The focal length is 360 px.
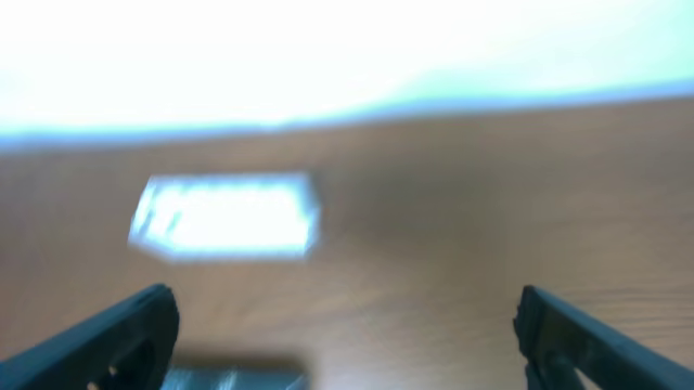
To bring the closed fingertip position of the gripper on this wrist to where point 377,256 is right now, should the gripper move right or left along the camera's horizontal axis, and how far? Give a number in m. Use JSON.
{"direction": "right", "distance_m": 0.037}

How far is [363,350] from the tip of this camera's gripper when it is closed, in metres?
0.323

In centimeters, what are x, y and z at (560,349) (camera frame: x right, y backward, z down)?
(4.7, -7.8, 3.4)

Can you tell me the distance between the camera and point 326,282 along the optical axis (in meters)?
0.425

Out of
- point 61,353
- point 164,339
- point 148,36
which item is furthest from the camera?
point 148,36

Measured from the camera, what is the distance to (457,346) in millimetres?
385

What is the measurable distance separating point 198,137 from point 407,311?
39.1 cm

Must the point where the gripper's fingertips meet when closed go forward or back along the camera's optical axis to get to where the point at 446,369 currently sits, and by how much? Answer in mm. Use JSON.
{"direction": "forward", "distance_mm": 277}

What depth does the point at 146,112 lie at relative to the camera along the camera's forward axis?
48.9cm

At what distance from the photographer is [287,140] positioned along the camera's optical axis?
520 mm

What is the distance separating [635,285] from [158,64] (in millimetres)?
606

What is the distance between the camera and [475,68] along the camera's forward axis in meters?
0.436

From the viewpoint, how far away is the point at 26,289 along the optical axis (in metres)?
0.450

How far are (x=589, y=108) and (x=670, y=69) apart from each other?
0.092 m

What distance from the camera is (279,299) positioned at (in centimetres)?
42.0

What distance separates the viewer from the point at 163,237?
0.444 metres

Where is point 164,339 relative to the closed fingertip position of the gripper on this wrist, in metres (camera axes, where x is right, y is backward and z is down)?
(-0.048, 0.006, 0.008)

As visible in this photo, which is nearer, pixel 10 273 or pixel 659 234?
pixel 659 234

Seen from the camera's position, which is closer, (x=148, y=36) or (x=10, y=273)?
(x=148, y=36)

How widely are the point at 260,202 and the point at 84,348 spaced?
0.314 metres

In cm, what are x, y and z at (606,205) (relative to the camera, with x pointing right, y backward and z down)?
(32.6, -44.1, 0.8)

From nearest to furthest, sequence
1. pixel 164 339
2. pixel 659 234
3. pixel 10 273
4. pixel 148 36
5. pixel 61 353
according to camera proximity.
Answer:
pixel 61 353 → pixel 164 339 → pixel 148 36 → pixel 659 234 → pixel 10 273

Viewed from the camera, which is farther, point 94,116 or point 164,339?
point 94,116

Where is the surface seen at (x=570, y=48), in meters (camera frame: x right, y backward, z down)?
(0.262, -0.411, -0.177)

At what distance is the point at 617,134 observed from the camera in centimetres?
48.3

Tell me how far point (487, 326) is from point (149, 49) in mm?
489

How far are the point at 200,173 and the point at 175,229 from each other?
15.0 centimetres
